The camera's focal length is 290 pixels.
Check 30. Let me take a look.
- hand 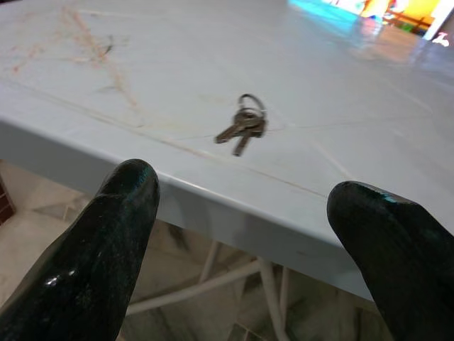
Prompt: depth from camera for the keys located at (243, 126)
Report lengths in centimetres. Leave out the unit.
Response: 22.0

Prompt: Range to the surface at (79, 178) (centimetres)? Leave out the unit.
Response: 18.3

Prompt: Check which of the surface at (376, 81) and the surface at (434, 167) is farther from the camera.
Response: surface at (376, 81)

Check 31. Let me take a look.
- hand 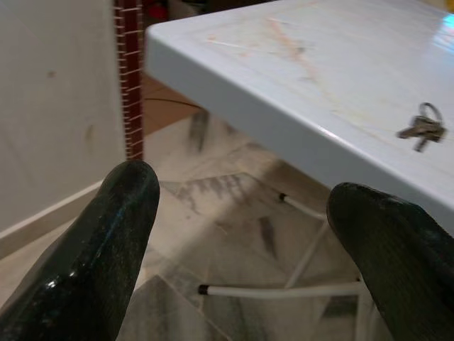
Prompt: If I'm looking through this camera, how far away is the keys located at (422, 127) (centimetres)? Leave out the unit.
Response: 24.0

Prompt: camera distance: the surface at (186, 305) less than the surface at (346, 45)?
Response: No.

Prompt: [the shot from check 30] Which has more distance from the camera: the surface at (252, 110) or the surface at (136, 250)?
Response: surface at (252, 110)

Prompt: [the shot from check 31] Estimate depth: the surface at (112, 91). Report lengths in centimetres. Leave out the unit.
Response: 75.4

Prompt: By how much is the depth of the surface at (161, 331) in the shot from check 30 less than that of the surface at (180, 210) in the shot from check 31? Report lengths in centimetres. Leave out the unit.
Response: 19.5

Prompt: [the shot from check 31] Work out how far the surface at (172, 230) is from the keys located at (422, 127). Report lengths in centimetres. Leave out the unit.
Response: 78.3

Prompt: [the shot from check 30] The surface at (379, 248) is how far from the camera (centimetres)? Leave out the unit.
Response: 7.6

